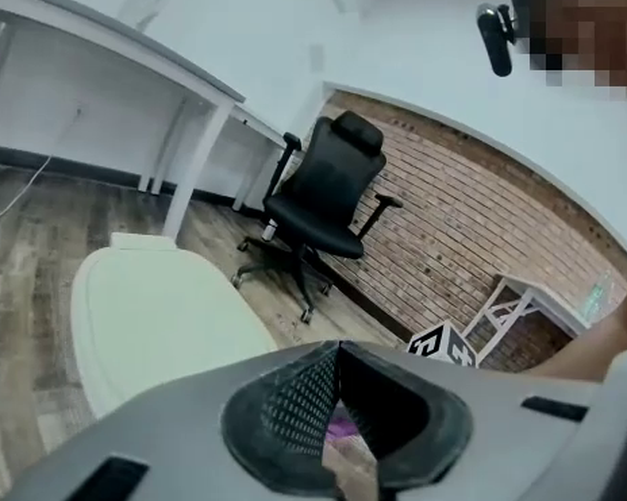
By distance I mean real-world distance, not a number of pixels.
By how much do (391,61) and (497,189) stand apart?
4.144 ft

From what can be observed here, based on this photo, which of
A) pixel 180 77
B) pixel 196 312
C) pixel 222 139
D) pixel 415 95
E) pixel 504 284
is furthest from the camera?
pixel 222 139

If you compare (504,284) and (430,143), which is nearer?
(504,284)

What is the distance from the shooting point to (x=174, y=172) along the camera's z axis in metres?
1.272

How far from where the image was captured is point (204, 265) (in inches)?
12.37

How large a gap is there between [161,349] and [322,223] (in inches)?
34.81

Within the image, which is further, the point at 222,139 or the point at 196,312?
the point at 222,139

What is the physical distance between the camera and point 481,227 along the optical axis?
1.014m

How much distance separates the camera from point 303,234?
2.762 ft

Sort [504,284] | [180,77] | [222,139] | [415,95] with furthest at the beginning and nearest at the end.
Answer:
1. [222,139]
2. [415,95]
3. [504,284]
4. [180,77]

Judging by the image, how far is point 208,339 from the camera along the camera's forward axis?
208 millimetres

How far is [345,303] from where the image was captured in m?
1.354

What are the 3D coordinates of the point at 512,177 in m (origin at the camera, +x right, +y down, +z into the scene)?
(1.243, -0.455, 0.897)

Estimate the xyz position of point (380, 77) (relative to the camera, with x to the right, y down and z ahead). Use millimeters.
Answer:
(482, -1328, 1218)

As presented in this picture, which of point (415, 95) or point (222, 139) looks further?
point (222, 139)

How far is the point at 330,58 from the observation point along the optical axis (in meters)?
1.389

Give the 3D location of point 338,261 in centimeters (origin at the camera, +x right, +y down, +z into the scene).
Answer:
(18.6, 8.2, 152.4)

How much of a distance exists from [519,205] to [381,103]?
4.118 ft

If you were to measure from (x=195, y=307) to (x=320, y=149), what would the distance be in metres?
1.167

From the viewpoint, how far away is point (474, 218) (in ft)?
3.400

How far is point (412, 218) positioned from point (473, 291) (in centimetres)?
61.3

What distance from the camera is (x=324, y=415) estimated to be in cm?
8.9

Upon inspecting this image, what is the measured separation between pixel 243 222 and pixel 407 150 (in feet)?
4.571
